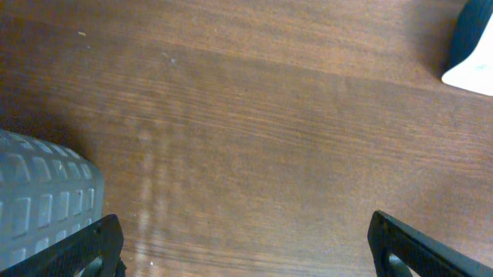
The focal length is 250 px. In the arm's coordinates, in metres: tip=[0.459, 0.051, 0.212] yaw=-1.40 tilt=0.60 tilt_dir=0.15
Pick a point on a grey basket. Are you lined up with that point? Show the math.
Grey basket: pixel (51, 185)
Spot straight below the gripper: (243, 190)
Offset right in the image ≈ -0.161 m
Offset up in the image ≈ 0.009 m
Image right, in the arm's axes = (cos(yaw), sin(yaw)) = (cos(-1.40), sin(-1.40)) = (0.170, -0.985)
Image up, in the arm's axes = (-sin(yaw), cos(yaw)) = (0.985, 0.170)
Move = offset right · image right + offset up · image up = -0.161 · (0.170, -0.985) + 0.009 · (0.985, 0.170) = (-0.019, 0.160) m
Target = tip + move = (0.459, 0.051) + (-0.019, 0.160) = (0.440, 0.211) m
Distance to move = √((-0.019)² + 0.160²) = 0.161 m
Lined up (within 0.02 m)? 0.161 ≥ 0.02, so no
